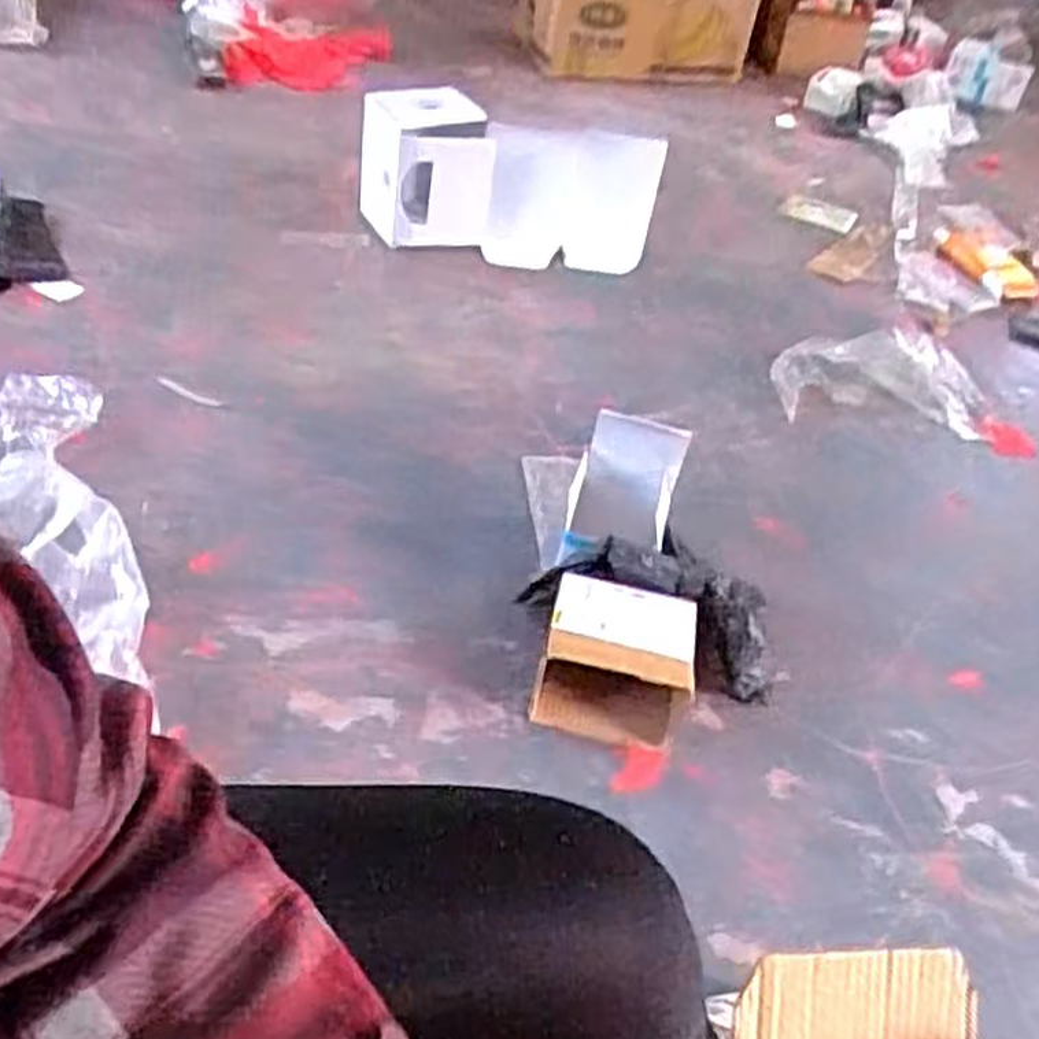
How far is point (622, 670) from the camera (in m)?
0.909
